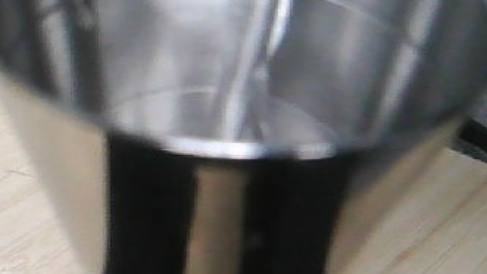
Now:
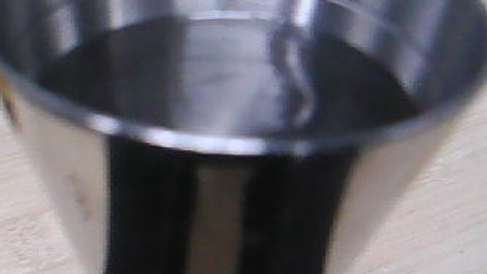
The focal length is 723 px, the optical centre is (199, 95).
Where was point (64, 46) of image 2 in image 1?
moved
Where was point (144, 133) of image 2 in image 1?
moved
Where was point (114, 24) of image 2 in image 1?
moved
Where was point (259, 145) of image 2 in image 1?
moved
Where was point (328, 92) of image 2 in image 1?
moved
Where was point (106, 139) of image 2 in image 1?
moved
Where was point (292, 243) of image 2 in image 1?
on the gripper
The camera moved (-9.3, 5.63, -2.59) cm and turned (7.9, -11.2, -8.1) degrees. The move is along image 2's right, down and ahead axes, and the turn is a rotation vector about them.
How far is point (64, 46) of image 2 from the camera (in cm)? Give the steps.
Same point in image 1: it moved, so can't triangulate
Depth ~ 9.0 cm
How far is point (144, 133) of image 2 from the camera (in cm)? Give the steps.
Same point in image 1: it moved, so can't triangulate
Depth ~ 5.1 cm
